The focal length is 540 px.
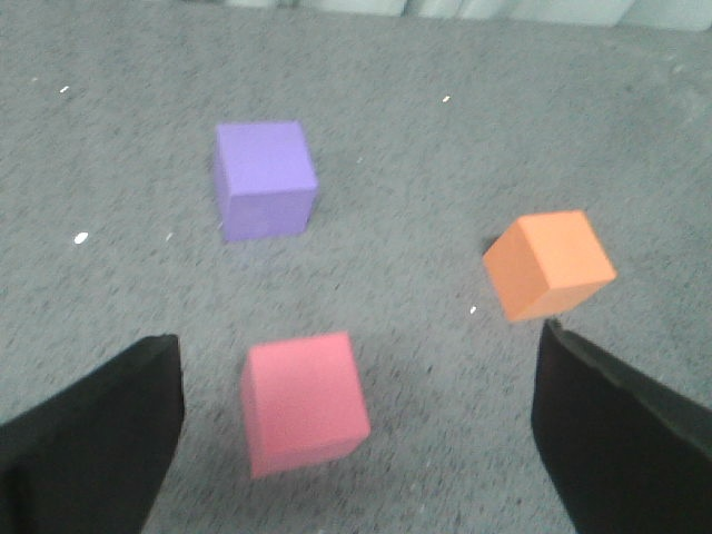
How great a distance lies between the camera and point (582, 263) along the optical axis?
0.40m

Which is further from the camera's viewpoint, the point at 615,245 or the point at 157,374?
the point at 615,245

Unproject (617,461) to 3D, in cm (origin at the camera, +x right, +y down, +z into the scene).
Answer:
(4.0, 3.3, 8.3)

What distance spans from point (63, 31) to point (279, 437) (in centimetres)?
39.8

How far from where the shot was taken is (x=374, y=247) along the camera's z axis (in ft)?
1.43

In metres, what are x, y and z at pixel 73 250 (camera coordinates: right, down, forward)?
(-0.192, 0.006, 0.373)

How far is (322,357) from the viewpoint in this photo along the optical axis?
315 millimetres

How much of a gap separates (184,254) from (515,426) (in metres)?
0.26

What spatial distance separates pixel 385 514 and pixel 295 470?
0.06m

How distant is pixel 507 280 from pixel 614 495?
1.158ft

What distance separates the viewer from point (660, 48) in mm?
717

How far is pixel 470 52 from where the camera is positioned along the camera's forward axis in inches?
23.88

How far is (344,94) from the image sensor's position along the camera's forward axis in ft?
1.71

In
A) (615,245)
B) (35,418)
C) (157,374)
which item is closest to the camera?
(35,418)

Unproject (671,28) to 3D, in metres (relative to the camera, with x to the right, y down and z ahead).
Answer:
(0.432, -0.294, 0.755)

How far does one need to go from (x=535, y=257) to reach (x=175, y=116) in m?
0.31

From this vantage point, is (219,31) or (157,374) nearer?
(157,374)

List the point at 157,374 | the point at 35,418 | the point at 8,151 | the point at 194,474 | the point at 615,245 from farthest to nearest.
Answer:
the point at 615,245
the point at 8,151
the point at 194,474
the point at 157,374
the point at 35,418

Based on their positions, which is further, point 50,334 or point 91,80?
point 91,80

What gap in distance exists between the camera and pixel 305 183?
378 mm

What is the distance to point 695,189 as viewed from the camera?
22.80 inches

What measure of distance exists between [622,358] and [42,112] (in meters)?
0.49

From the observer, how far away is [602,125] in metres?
0.60
